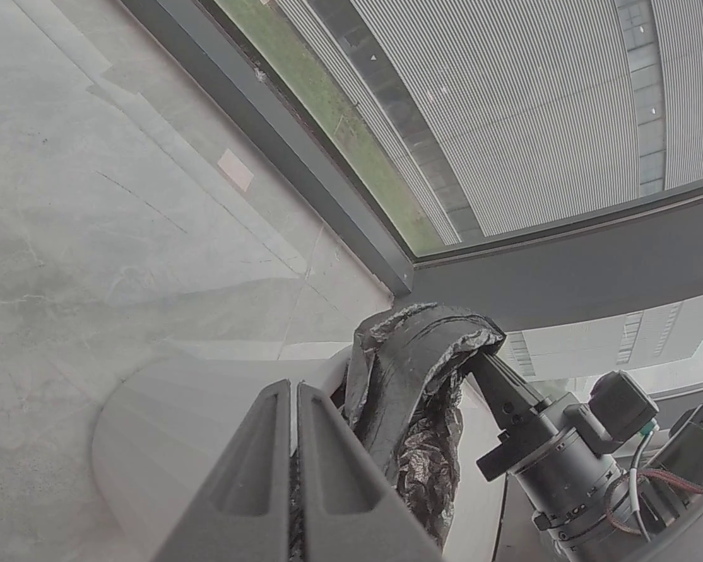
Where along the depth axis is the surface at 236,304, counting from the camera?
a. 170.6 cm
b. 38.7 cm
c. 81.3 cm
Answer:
b
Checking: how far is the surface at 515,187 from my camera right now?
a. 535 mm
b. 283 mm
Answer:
a
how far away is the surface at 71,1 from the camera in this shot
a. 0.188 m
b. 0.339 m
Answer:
a
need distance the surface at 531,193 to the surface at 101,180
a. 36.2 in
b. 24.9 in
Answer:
b
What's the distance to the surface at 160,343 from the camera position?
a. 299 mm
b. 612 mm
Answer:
a
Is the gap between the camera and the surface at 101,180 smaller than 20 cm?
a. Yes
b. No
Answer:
b
